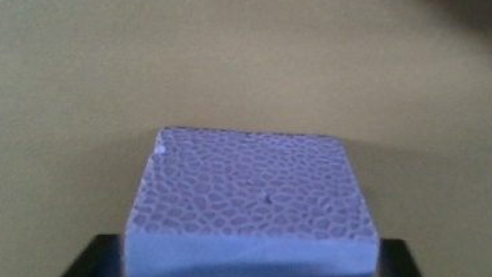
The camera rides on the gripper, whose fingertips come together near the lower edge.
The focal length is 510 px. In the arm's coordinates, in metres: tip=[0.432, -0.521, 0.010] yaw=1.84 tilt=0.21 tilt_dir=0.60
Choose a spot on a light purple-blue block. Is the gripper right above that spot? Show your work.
Light purple-blue block: pixel (248, 261)
Where the gripper would land: (250, 270)
Gap right in the picture ~ 0.000 m
Gap up in the picture ~ 0.033 m
Picture right, in the arm's axes = (cos(yaw), sin(yaw)) = (cos(1.84), sin(1.84)) = (-0.266, 0.964)
Picture up, in the arm's axes = (-sin(yaw), cos(yaw)) = (-0.964, -0.266)
Move = gap right * picture right + gap up * picture up = 0.000 * (-0.266, 0.964) + 0.033 * (-0.964, -0.266) = (-0.032, -0.009) m
Target = tip + move = (0.432, -0.521) + (-0.032, -0.009) = (0.400, -0.530) m
Length of the move = sqrt((-0.032)**2 + (-0.009)**2) = 0.033 m
Lined up (within 0.02 m)? 0.033 >= 0.02, so no
